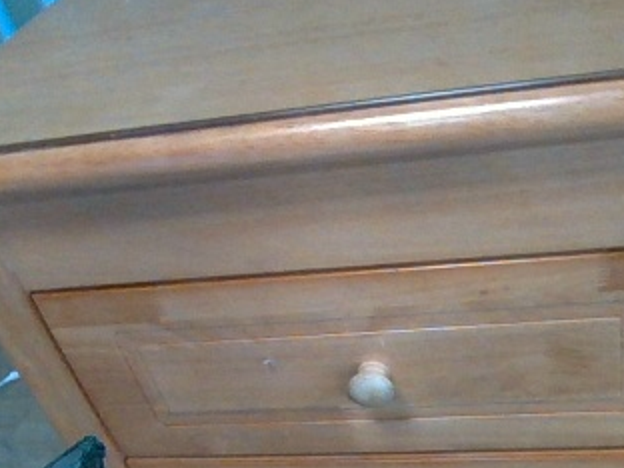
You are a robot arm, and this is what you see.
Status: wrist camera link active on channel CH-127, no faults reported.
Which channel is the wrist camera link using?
CH-127
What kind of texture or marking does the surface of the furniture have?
Smooth wood grain
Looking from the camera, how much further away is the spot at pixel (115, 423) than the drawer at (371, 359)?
3.1 inches
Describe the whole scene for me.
The photo is a tilted close-up of a piece of brown wooden furniture with a flat top and a rounded front edge. Below the edge is a panelled drawer front, and small bits of other things show at the left side of the view.
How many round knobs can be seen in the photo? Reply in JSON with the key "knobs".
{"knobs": 1}
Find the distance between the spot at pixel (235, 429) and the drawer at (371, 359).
4.5 inches
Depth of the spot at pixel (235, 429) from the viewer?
19.8 inches
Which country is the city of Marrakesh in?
Marrakesh is in Morocco.
